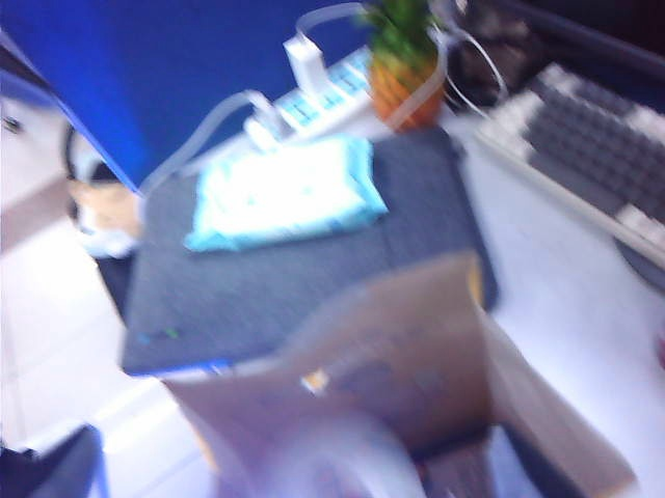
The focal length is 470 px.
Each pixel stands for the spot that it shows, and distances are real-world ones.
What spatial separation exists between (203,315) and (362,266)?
189 mm

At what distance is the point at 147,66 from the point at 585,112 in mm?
516

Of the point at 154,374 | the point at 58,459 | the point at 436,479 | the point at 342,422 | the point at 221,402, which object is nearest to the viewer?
the point at 58,459

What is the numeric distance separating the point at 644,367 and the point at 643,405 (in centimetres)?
3.5

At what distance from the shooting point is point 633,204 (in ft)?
1.54

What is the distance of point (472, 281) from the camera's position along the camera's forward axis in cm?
20.2

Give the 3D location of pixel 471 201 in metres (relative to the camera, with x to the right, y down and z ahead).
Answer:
(0.161, -0.055, 0.572)

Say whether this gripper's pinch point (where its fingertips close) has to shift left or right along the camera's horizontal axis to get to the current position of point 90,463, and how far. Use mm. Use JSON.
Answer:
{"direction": "left", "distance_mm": 39}

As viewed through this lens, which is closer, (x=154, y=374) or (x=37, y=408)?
(x=154, y=374)

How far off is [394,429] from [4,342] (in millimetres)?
1895

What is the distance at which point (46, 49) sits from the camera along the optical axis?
0.50 metres

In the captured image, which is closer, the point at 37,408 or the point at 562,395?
the point at 562,395

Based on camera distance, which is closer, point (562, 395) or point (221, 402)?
point (221, 402)

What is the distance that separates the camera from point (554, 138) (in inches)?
21.27

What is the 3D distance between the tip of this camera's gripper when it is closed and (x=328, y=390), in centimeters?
16.1

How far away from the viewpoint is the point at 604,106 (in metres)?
0.54

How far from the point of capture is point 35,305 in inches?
71.02

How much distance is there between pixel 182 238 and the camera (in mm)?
616

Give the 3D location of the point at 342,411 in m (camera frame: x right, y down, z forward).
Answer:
(0.002, 0.098, 0.281)

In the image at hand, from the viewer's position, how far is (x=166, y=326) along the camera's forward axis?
540mm

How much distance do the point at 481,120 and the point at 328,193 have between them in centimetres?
25.0

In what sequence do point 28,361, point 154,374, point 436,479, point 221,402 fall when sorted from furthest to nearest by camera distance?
point 28,361, point 154,374, point 436,479, point 221,402

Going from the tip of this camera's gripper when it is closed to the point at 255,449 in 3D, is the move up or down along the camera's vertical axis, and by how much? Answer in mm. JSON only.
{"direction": "down", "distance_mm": 77}

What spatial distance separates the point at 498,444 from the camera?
94mm

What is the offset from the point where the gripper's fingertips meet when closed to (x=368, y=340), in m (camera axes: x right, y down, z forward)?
(0.023, 0.006, 0.124)

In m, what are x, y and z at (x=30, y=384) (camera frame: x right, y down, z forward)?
(-1.038, 0.463, 1.598)

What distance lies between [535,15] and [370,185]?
9.33 inches
